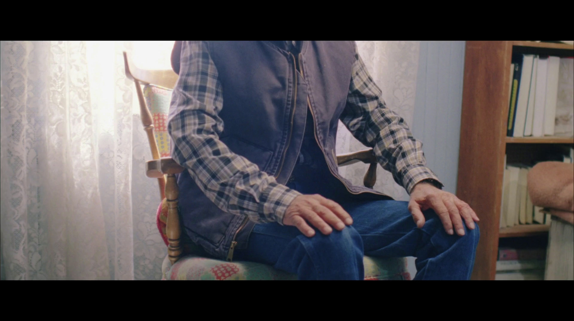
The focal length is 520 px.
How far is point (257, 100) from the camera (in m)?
1.242
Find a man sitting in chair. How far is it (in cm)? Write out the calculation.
Pixel: (294, 163)
Endpoints: (173, 64), (471, 269)
Span in pixels = √((471 - 173)² + (269 - 64)²) = 362 px
Actual span ≈ 86.5 cm
Distance from the camera = focal length · actual span / span in pixels = 520 · 86.5 / 362 = 124.3 cm
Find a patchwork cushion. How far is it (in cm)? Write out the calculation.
Pixel: (253, 270)
Endpoints: (165, 257), (410, 275)
Span in pixels = √((410 - 165)² + (275 - 257)²) = 246 px
Actual span ≈ 57.6 cm
Distance from the camera = focal length · actual span / span in pixels = 520 · 57.6 / 246 = 121.8 cm
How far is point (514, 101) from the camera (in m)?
1.723
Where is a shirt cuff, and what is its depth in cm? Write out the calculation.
Pixel: (275, 203)
Endpoints: (258, 222), (288, 187)
Span in pixels = √((288 - 258)² + (222 - 187)²) = 46 px
Actual span ≈ 9.8 cm
Distance from the camera = focal length · actual span / span in pixels = 520 · 9.8 / 46 = 110.8 cm
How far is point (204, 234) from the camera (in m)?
1.242
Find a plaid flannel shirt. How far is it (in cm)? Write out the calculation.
Pixel: (246, 175)
Endpoints: (170, 133), (420, 149)
Span in pixels = √((420 - 170)² + (149 - 133)²) = 251 px
Actual span ≈ 57.2 cm
Distance from the camera = focal length · actual span / span in pixels = 520 · 57.2 / 251 = 118.5 cm
